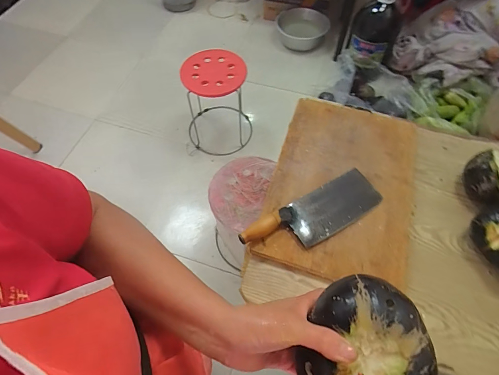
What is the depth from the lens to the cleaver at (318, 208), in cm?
64.7
